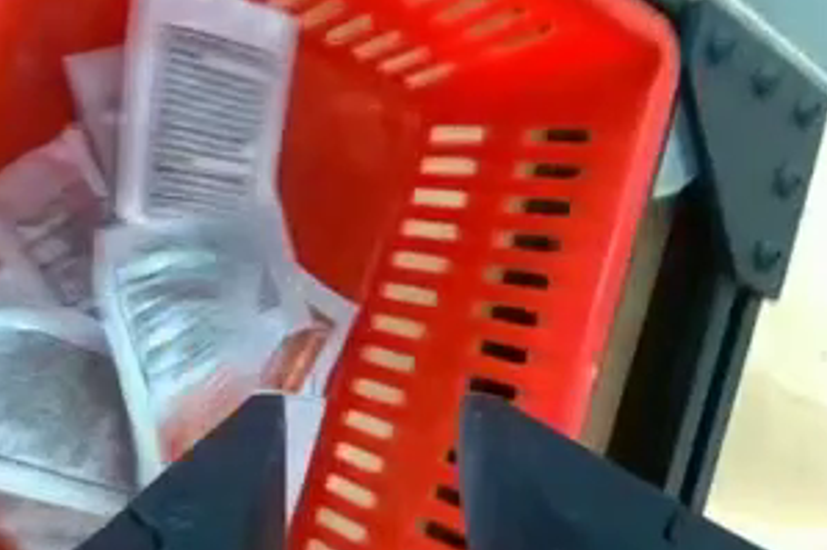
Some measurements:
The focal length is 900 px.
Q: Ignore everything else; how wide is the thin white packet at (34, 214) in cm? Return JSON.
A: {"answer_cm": 2.1}
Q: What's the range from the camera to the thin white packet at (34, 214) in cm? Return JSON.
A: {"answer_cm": 15.4}
